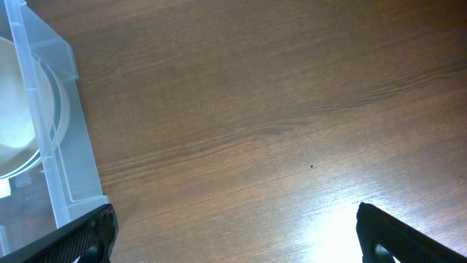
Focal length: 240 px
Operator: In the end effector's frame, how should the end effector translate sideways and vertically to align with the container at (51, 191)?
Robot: left 0.198 m, then down 0.096 m
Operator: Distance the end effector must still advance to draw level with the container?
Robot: 0.133 m
